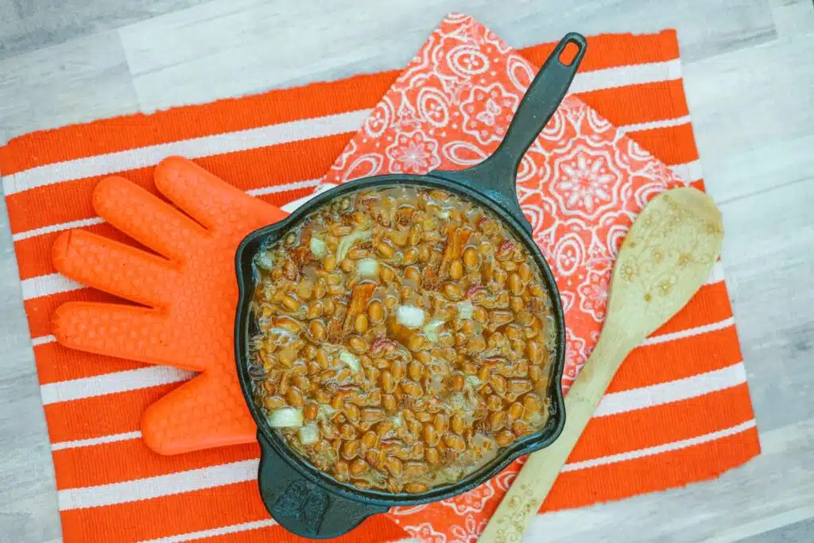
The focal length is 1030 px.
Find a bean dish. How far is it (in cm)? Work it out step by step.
Position in the image: (400, 339)
Edges: (258, 285), (546, 393)
Size in pixels = √((546 - 258)² + (393 - 285)²) = 308 px
Actual size ≈ 22.9 cm
Distance = focal length × actual size / size in pixels = 1030 × 22.9 / 308 = 76.6 cm
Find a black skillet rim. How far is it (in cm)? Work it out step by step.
Position in the image: (325, 477)
Edges: (246, 235), (542, 447)
Size in pixels = √((542 - 246)² + (447 - 235)²) = 364 px
Actual size ≈ 26.7 cm
Distance = focal length × actual size / size in pixels = 1030 × 26.7 / 364 = 75.6 cm
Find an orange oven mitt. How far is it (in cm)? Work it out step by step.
Position in the image: (168, 296)
Edges: (156, 167), (190, 450)
Size in pixels = √((190 - 156)² + (450 - 167)²) = 285 px
Actual size ≈ 22.7 cm
Distance = focal length × actual size / size in pixels = 1030 × 22.7 / 285 = 82.0 cm
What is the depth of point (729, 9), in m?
0.889
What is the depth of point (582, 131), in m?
0.863
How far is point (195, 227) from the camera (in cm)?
82.4
